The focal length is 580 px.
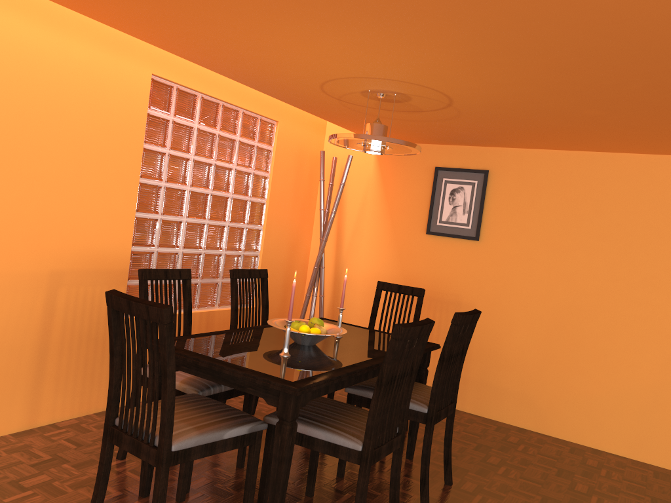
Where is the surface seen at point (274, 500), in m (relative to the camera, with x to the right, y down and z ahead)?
(-0.19, 0.78, 1.83)

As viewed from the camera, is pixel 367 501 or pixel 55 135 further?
pixel 55 135

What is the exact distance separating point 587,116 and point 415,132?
46.0 inches

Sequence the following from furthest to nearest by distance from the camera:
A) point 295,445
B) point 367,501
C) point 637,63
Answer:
1. point 295,445
2. point 367,501
3. point 637,63

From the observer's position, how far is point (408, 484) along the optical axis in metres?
2.55

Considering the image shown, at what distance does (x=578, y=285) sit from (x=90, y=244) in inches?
106

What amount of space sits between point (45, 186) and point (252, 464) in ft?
4.92

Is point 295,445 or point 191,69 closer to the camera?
point 295,445

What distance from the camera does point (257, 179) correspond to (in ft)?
12.3

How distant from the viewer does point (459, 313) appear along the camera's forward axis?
7.65ft

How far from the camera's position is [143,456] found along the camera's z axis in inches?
66.9

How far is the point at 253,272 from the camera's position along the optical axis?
304 centimetres

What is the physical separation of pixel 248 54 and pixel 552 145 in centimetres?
196

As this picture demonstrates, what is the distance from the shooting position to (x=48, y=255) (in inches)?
101

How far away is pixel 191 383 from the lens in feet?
7.32

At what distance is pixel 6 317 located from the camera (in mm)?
2438

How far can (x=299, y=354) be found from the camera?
87.3 inches

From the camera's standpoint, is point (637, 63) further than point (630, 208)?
No

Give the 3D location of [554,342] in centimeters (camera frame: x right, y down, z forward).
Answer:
(132, 55, 350)

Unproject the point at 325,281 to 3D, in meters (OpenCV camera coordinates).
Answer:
(-0.08, 0.23, 4.32)

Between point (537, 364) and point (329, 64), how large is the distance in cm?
227

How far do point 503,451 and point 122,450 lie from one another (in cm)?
194

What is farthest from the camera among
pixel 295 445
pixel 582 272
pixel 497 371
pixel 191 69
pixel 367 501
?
pixel 497 371
